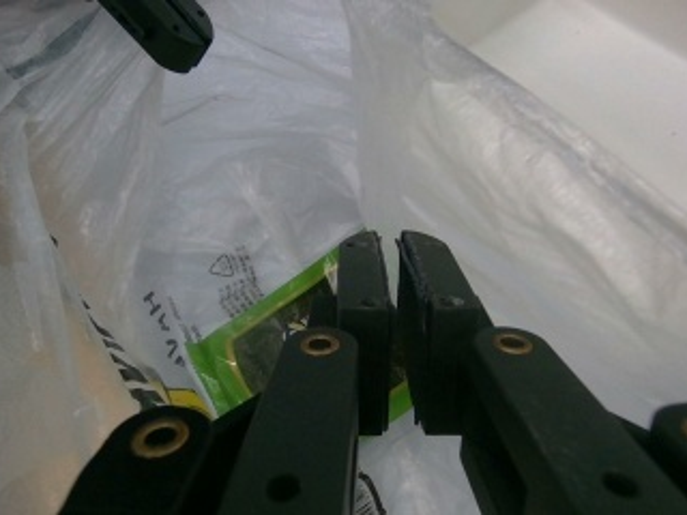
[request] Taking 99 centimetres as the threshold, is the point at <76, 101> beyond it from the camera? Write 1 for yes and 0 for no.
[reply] 0
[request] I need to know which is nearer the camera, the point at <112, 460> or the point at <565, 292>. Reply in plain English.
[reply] Between the point at <112, 460> and the point at <565, 292>, the lens is nearest to the point at <112, 460>.
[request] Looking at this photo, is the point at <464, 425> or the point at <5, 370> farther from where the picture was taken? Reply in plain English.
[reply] Between the point at <464, 425> and the point at <5, 370>, the one lying at greater depth is the point at <5, 370>.
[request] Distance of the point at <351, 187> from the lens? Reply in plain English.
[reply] Looking through the camera, the point at <351, 187> is about 34.3 centimetres away.
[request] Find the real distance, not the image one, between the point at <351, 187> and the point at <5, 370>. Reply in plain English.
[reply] The point at <351, 187> and the point at <5, 370> are 26.9 centimetres apart.
